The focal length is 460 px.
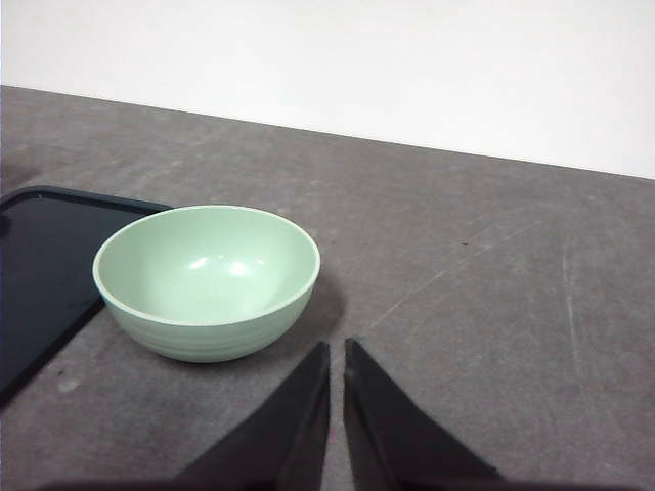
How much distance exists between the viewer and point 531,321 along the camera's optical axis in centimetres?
36.2

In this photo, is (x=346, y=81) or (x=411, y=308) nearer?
(x=411, y=308)

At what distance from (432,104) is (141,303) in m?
0.519

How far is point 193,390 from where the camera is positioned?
271 mm

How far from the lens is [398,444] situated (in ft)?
0.248

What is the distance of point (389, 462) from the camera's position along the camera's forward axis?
0.070 metres

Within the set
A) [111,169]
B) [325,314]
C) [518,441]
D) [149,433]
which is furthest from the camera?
[111,169]

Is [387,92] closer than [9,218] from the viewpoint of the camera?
No

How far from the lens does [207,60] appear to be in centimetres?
69.4

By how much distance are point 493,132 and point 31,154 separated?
60.7 centimetres

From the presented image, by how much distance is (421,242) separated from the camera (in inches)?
17.86

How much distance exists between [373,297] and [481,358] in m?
0.093

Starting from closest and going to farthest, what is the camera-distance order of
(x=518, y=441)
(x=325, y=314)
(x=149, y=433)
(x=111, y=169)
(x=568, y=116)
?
(x=149, y=433)
(x=518, y=441)
(x=325, y=314)
(x=111, y=169)
(x=568, y=116)

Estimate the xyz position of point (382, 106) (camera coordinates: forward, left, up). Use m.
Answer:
(0.692, -0.069, 0.205)

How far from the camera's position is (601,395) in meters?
0.303

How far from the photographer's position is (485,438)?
26.4cm

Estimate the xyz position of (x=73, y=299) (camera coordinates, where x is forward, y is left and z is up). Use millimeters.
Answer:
(323, 182, -38)

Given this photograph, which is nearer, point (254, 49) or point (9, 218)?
point (9, 218)

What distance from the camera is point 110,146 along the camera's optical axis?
579 millimetres

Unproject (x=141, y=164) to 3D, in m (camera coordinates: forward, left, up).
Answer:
(0.543, 0.227, 0.094)

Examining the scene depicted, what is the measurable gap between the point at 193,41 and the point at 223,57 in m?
0.048

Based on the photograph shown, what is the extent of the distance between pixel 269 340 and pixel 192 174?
0.319 metres

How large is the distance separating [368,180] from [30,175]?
1.222 feet
